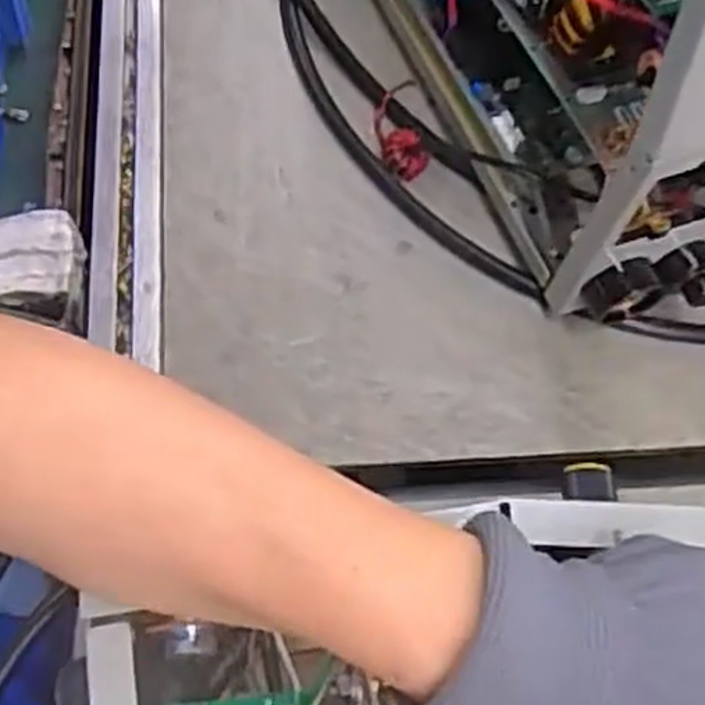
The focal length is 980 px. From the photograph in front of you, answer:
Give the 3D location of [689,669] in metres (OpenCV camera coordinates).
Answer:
(0.083, 0.077, 0.275)

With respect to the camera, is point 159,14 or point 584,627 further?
point 159,14

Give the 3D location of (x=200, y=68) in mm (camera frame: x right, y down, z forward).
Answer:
(-99, -185, 611)

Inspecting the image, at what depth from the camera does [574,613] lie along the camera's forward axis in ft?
0.925

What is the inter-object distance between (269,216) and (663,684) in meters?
0.362

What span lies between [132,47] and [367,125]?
17.2cm

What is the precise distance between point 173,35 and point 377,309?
9.33 inches

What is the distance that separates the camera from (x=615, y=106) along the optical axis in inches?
19.49

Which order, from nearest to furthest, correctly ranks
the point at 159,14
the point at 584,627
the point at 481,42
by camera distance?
1. the point at 584,627
2. the point at 481,42
3. the point at 159,14

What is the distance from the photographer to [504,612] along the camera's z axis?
278mm

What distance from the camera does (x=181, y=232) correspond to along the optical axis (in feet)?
1.822

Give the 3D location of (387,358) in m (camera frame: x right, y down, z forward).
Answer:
(0.017, 0.000, 0.538)

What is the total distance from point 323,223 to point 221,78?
0.411 ft

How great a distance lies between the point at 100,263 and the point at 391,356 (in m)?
0.169

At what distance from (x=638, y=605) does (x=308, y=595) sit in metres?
0.088

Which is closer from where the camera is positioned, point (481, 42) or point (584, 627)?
point (584, 627)

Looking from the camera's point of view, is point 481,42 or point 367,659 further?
point 481,42

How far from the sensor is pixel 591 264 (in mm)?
503

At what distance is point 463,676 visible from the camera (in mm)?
271

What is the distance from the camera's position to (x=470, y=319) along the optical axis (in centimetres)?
55.1

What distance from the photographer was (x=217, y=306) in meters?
0.540

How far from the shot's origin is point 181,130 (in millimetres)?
583

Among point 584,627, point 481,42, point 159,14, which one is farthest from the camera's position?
point 159,14
